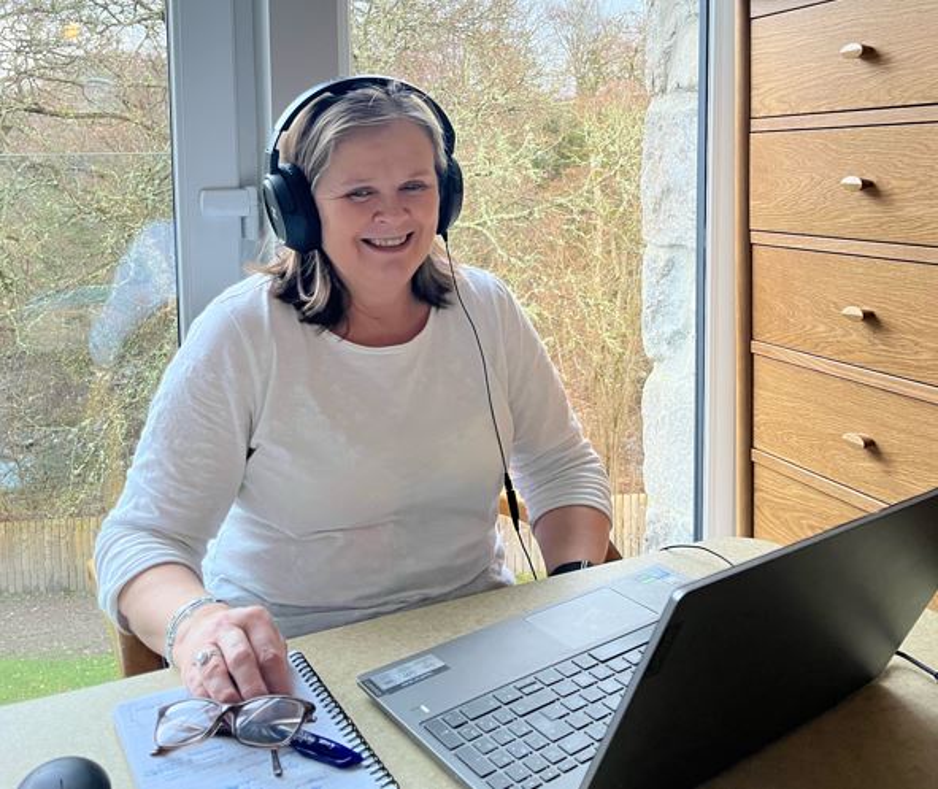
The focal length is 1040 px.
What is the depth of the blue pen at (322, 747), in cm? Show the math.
Edge pixels: (292, 739), (361, 763)
True span across the line of sight ≈ 5.7 cm
Span in pixels = √((361 − 292)² + (763 − 739)²) = 73 px
Distance = focal length × true span ÷ span in pixels = 1040 × 5.7 ÷ 73 = 81.2 cm
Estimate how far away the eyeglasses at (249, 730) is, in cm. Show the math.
Edge pixels: (159, 708), (300, 732)
True span across the line of sight ≈ 11.4 cm
Span in pixels = √((300 − 159)² + (732 − 708)²) = 143 px
Distance = focal length × true span ÷ span in pixels = 1040 × 11.4 ÷ 143 = 82.9 cm
